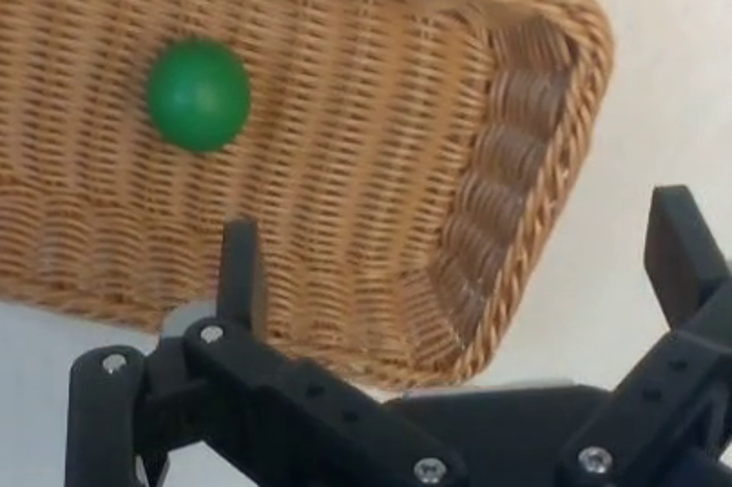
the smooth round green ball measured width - 4.2 cm
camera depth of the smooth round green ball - 44.2 cm
